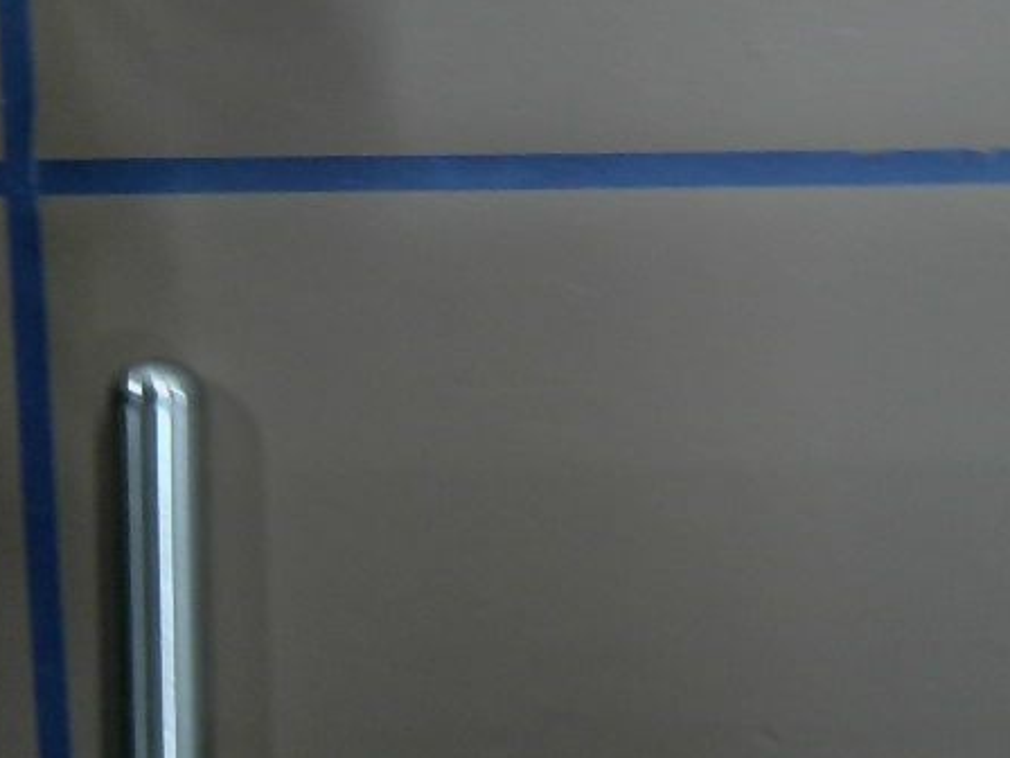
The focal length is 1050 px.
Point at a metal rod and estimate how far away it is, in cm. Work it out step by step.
Location: (158, 391)
Opposite edges: (129, 629), (197, 627)
Size in pixels = sqrt((197 - 129)**2 + (629 - 627)**2) = 68 px
Physical size ~ 1.7 cm
Depth = focal length * physical size / size in pixels = 1050 * 1.7 / 68 = 26.2 cm
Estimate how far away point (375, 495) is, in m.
0.294
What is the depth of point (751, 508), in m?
0.292
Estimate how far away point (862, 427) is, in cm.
29.0
